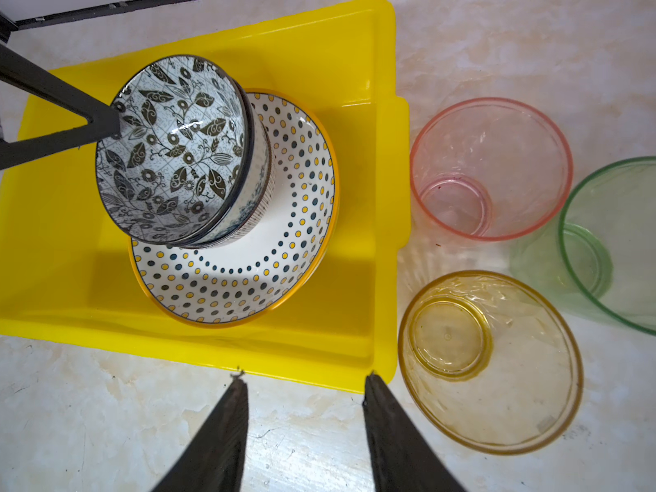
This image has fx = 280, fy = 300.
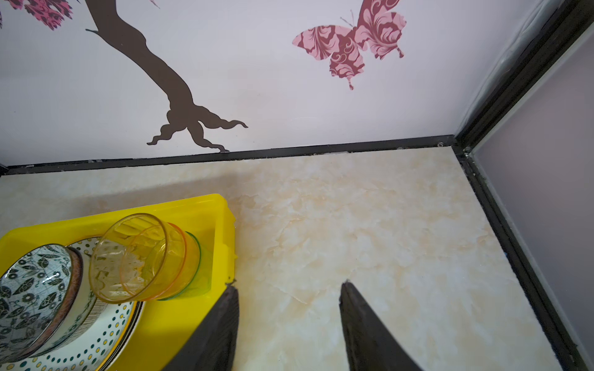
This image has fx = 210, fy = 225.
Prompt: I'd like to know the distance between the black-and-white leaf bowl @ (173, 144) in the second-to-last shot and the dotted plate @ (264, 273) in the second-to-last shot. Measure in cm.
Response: Approx. 12.2 cm.

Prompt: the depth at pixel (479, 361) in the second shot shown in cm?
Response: Approx. 27.1 cm.

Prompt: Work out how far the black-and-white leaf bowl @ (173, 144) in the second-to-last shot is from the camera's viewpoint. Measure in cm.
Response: Approx. 20.6 cm.

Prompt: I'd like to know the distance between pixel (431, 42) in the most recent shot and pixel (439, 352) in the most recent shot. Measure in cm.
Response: Approx. 43.2 cm.

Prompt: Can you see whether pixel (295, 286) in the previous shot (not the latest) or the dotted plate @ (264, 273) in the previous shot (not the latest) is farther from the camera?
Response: The dotted plate @ (264, 273) in the previous shot (not the latest).

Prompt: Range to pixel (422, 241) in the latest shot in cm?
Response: Approx. 35.0 cm.

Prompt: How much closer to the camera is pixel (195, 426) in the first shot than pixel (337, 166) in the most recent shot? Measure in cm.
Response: 17.8 cm.

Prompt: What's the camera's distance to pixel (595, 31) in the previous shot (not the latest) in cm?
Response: Approx. 25.8 cm.

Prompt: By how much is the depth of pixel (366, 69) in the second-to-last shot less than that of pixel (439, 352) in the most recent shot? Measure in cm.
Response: 3.8 cm.

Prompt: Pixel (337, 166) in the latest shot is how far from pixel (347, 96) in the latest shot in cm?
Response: Approx. 13.4 cm.

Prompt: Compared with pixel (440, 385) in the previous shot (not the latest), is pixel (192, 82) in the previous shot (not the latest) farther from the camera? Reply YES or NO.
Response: NO.

